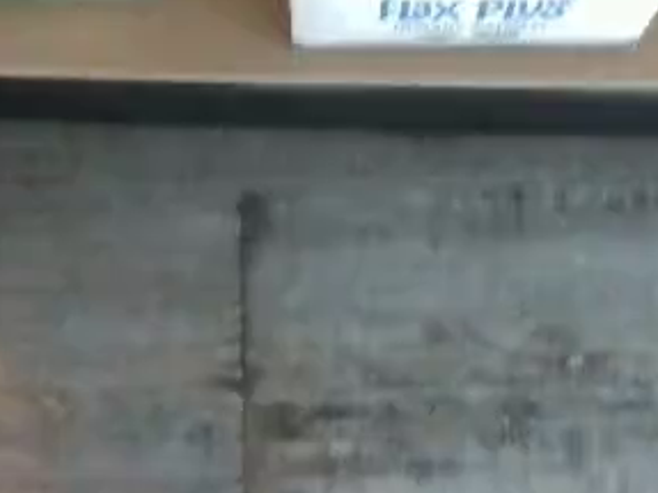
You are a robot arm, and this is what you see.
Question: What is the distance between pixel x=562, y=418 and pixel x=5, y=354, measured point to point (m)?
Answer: approx 0.230 meters

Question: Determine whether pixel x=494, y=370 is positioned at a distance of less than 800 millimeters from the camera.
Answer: Yes

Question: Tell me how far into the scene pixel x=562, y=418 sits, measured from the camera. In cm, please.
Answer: Pixel x=562, y=418 sits about 56.1 centimeters away.

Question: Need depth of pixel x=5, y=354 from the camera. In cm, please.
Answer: It's about 56.7 centimeters away.

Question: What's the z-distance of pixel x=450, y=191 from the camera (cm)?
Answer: About 57.7 centimeters from the camera.

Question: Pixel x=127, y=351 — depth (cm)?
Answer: Estimated at 56.6 centimeters.

